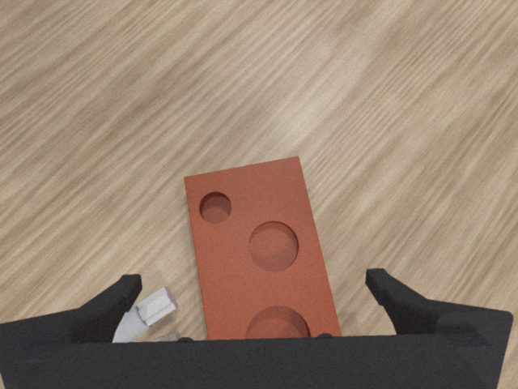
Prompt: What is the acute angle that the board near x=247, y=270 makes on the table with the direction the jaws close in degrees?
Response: around 80 deg

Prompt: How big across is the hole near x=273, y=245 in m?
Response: around 0.024 m

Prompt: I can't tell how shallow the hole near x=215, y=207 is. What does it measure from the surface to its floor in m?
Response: around 0.010 m

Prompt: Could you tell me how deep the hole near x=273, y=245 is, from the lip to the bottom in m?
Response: around 0.006 m

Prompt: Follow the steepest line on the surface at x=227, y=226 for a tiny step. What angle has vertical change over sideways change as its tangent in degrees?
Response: around 0 deg

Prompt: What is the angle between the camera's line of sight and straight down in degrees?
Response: around 14 deg

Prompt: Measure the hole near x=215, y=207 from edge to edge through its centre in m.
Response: around 0.016 m

